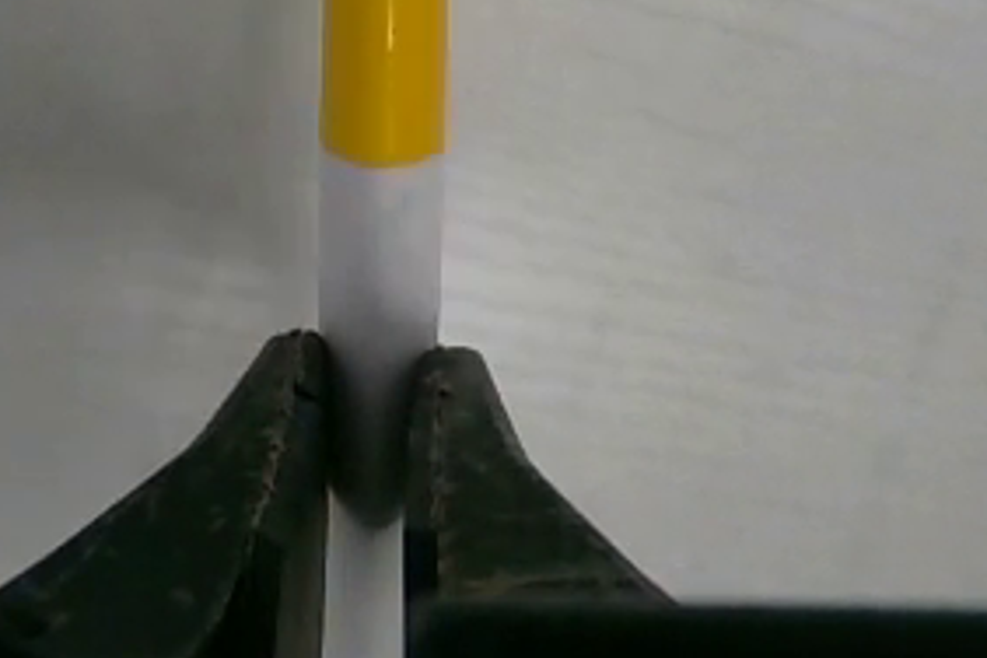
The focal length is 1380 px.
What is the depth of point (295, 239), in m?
0.177
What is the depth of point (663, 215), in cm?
18.5
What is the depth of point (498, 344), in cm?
18.8
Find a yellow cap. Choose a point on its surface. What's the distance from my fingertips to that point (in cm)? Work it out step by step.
Where the fingertips would meet: pixel (382, 378), depth ≈ 14.9 cm
Yellow cap: pixel (376, 103), depth ≈ 13.4 cm
Ahead = object depth - fingertip depth = 13.4 - 14.9 = -1.5 cm
Right of the fingertips ≈ 0.0 cm
Down from the fingertips ≈ -2.8 cm
Straight-line distance = √(ahead² + right² + down²) = √((-1.5)² + 0.0² + (-2.8)²) = 3.2 cm
